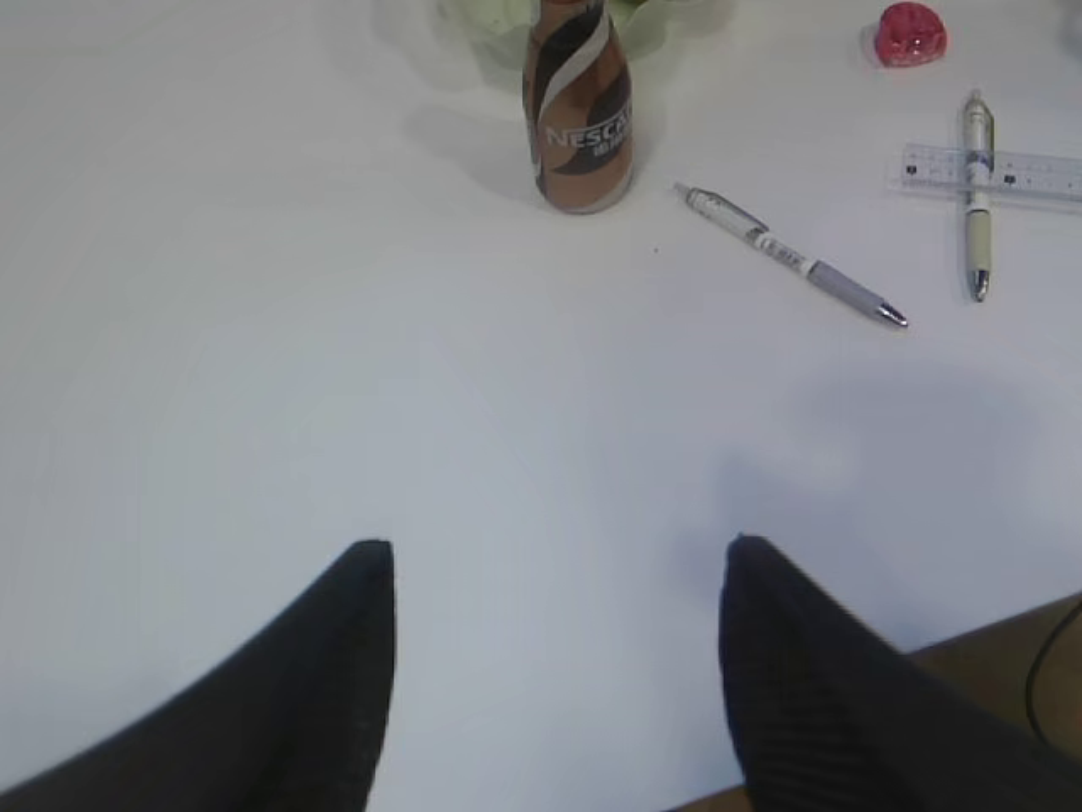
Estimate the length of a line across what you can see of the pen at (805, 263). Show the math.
Physical span ≈ 15.0 cm
Endpoints: (676, 184), (905, 325)
Span in the image = √((905 - 676)² + (325 - 184)²) = 269 px
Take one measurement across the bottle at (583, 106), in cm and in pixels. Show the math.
Physical span ≈ 5.5 cm
Endpoints: (524, 106), (631, 106)
Span in the image = 631 - 524 = 107 px
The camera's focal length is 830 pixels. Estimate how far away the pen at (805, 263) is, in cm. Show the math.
Distance = focal length · physical span / span in the image = 830 · 15.0 / 269 = 46.3 cm
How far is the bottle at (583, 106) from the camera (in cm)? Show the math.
Distance = focal length · physical span / span in the image = 830 · 5.5 / 107 = 42.7 cm
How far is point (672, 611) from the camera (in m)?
0.370
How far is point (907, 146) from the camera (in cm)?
47.3
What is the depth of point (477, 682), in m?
0.365
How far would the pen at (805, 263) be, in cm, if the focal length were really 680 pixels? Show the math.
Distance = focal length · physical span / span in the image = 680 · 15.0 / 269 = 37.9 cm
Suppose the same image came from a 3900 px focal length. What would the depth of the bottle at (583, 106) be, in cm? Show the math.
Distance = focal length · physical span / span in the image = 3900 · 5.5 / 107 = 200.5 cm
